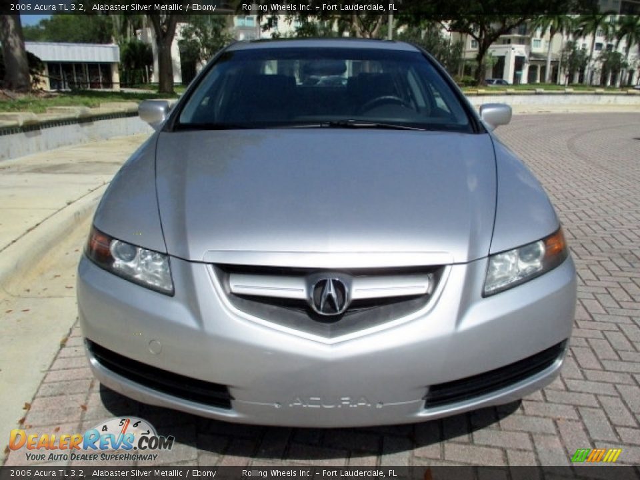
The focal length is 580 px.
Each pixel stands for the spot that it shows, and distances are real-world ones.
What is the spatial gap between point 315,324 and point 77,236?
12.3 feet

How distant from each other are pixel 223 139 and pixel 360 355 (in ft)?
4.80

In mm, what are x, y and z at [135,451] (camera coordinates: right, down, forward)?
(-735, 844, 2299)

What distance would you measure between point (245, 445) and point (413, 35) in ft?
173

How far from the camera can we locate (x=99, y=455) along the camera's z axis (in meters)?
2.29

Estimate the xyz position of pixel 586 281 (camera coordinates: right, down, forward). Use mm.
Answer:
(1902, 298, 4117)

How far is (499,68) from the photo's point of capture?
7700 cm

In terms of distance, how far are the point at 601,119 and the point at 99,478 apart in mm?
23066

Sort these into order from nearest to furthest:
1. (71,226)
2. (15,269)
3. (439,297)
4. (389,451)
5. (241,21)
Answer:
(439,297), (389,451), (15,269), (71,226), (241,21)

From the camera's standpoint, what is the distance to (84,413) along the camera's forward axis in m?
2.54

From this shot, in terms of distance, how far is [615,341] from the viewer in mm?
3205

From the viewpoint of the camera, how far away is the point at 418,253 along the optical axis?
75.8 inches

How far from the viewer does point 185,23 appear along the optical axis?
54375 mm

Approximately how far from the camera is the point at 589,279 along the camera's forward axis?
13.7 ft

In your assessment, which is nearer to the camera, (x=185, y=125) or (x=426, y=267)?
(x=426, y=267)

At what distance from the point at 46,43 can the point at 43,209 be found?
45720 mm

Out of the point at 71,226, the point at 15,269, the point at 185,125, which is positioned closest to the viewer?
the point at 185,125

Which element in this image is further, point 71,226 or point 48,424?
point 71,226

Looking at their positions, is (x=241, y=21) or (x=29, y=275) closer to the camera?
(x=29, y=275)

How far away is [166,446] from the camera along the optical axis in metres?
2.32

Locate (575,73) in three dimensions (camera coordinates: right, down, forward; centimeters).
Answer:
(3451, -2254, 7781)

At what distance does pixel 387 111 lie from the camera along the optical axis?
10.7ft

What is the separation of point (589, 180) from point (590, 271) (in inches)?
169
